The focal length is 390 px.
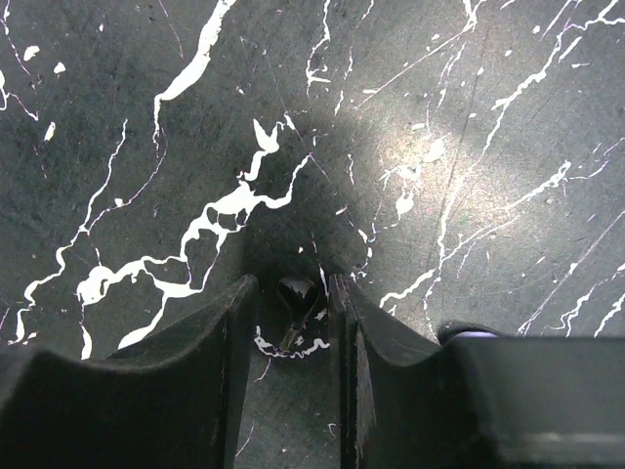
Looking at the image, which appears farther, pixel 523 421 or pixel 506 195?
pixel 506 195

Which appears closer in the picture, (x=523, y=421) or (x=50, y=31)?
(x=523, y=421)

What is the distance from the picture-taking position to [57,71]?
0.472ft

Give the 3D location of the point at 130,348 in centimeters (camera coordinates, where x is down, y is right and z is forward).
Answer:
(2.2, -3.6, 7.6)

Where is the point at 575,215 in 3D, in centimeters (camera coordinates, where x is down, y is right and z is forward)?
(-0.8, 9.8, 14.1)

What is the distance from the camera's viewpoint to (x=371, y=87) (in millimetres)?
137

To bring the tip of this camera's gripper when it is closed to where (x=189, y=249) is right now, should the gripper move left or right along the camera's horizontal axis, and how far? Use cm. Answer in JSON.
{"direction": "left", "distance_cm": 4.2}

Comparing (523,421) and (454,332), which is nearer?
(523,421)

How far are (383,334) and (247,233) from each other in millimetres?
82

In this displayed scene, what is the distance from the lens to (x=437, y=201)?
0.144m

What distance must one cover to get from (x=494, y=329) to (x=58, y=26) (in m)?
0.203

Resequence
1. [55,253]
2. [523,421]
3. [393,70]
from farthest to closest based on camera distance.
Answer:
[55,253], [393,70], [523,421]

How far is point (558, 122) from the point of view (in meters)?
0.135

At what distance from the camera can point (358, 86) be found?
13.7 centimetres

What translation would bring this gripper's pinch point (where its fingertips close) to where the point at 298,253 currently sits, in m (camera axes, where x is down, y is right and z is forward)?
(-0.011, 0.002, 0.003)

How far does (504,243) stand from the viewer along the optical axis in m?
0.145

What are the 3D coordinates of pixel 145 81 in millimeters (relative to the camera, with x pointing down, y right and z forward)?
(-58, -62, 142)

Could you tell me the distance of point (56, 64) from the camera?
0.143 m

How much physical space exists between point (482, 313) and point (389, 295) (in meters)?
0.038

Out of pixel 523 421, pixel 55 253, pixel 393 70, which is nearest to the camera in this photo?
pixel 523 421

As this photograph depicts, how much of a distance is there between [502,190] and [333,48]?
0.080m

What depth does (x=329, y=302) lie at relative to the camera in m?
0.143

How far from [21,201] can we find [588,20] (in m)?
0.221

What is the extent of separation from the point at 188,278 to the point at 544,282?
14.1cm

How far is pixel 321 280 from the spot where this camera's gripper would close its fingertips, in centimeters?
1.2

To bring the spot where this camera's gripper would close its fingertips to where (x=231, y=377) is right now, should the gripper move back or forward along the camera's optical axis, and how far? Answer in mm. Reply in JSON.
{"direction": "back", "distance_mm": 56}

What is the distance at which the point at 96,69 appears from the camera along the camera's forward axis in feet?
0.468
